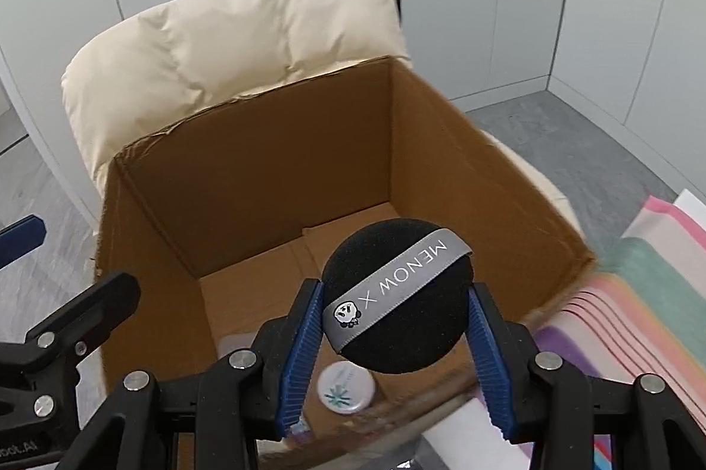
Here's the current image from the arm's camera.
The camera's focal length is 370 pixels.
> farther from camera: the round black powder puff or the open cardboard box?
The open cardboard box
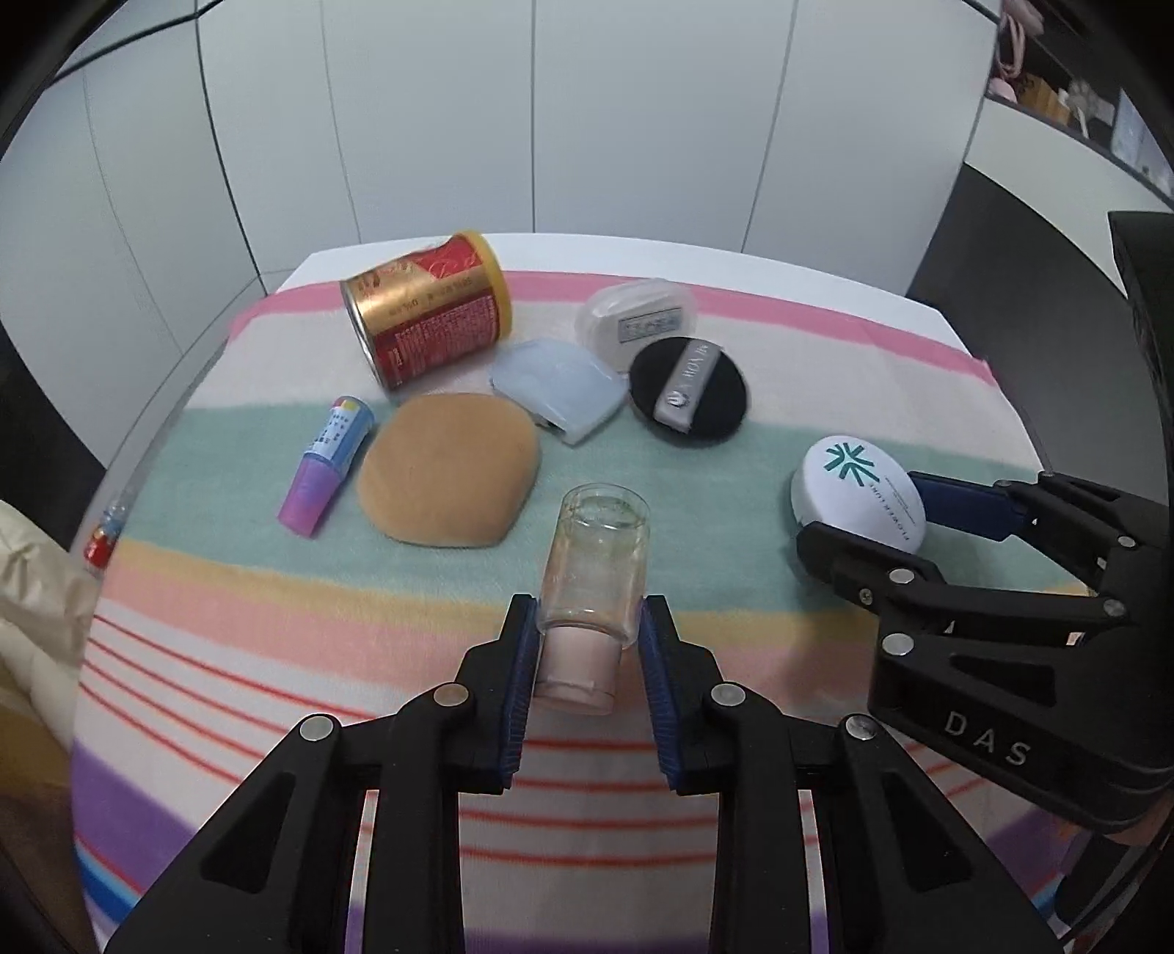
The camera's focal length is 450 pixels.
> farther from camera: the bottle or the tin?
The tin
